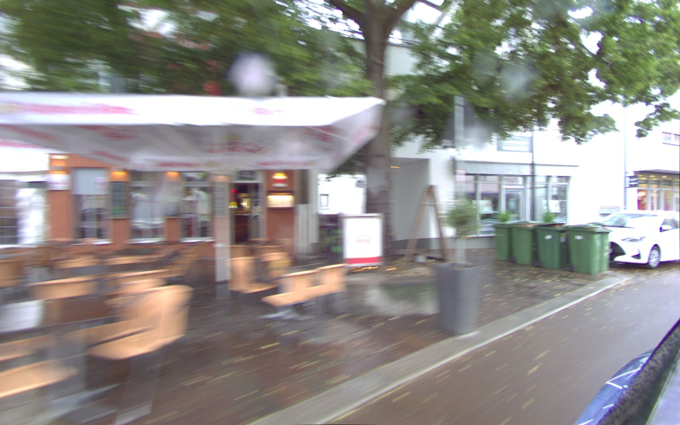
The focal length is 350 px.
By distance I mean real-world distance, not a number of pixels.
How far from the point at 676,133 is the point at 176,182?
21328mm

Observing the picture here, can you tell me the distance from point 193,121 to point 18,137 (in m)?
2.27

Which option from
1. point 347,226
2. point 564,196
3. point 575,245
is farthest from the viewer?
point 564,196

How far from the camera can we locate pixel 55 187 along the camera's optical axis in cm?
915

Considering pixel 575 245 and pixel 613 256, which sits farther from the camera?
pixel 613 256

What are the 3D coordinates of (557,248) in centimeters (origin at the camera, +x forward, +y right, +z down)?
(870, 549, 96)

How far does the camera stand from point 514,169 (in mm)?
12963

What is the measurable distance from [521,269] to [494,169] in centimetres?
448

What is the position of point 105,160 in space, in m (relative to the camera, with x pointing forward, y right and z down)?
(5.86, -3.83, -0.77)

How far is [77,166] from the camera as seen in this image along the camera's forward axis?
931 centimetres

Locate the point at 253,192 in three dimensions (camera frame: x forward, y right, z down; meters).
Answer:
(11.51, -2.68, -0.49)

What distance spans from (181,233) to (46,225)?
329 centimetres

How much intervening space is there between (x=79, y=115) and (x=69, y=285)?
791cm

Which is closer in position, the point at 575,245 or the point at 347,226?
the point at 347,226

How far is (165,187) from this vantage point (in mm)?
9650

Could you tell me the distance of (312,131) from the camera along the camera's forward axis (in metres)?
5.86

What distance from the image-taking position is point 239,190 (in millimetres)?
16942

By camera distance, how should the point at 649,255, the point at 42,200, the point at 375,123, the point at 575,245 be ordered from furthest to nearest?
the point at 42,200
the point at 649,255
the point at 575,245
the point at 375,123

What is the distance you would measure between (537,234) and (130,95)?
955cm

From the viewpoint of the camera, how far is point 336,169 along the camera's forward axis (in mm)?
6591

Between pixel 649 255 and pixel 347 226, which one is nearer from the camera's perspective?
pixel 347 226

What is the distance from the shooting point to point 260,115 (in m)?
3.53

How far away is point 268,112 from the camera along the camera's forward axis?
354 cm
